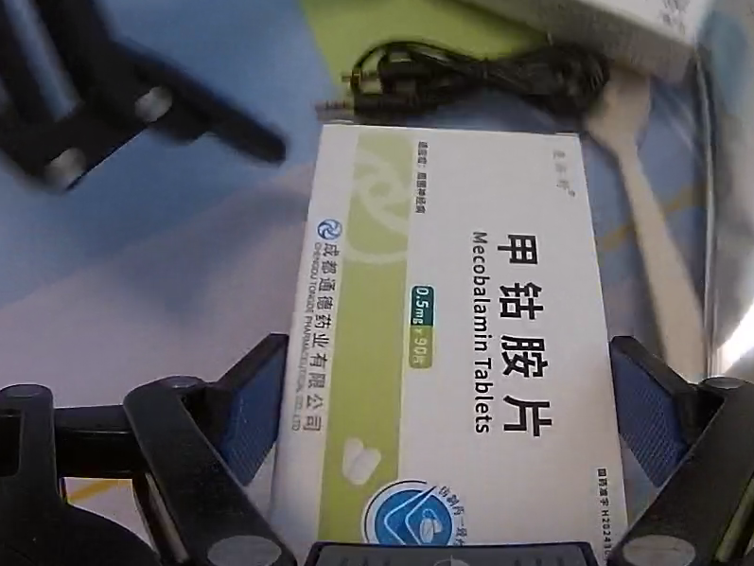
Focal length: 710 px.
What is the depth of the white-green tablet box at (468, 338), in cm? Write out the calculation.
Physical span: about 5.8 cm
Opposite edges: (290, 330), (606, 345)
Apparent span = sqrt((606 - 290)^2 + (345 - 330)^2) = 316 px
Depth = focal length * physical span / apparent span = 710 * 5.8 / 316 = 13.0 cm
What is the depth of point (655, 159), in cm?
20.6
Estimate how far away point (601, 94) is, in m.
0.211
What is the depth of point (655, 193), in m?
0.200
